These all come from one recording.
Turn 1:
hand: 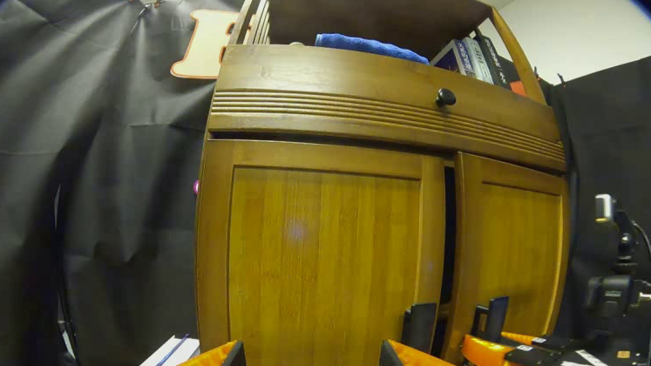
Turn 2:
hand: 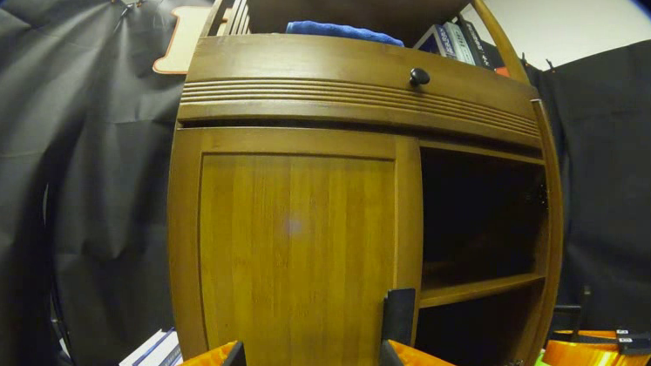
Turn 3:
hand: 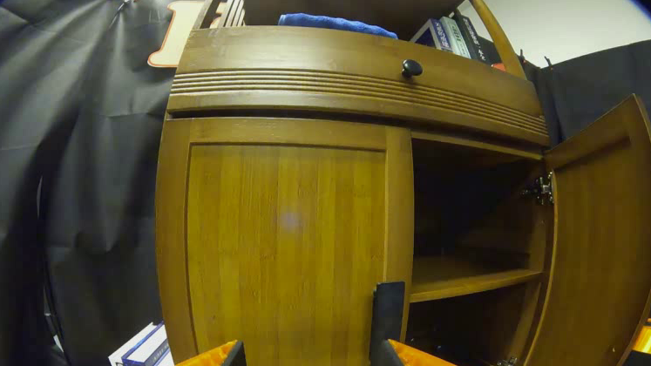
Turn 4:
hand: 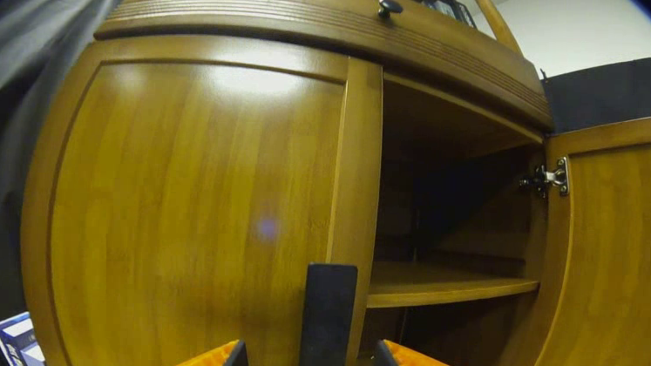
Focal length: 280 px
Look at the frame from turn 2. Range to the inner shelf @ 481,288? About 31.9 cm
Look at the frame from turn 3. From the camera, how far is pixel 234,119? About 27.5 cm
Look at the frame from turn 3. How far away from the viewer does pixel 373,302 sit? About 27.6 cm
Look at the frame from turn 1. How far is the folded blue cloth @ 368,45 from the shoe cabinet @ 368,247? About 32.3 cm
